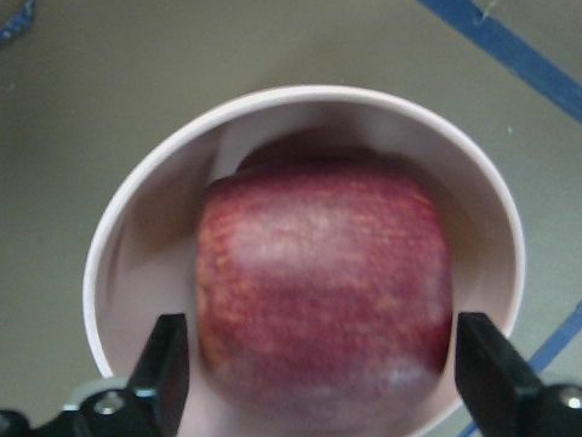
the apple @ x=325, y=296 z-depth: 13.9 centimetres
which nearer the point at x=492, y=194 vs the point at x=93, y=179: The point at x=492, y=194
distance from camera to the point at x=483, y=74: 19.3 centimetres
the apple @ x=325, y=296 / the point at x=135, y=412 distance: 5.3 centimetres
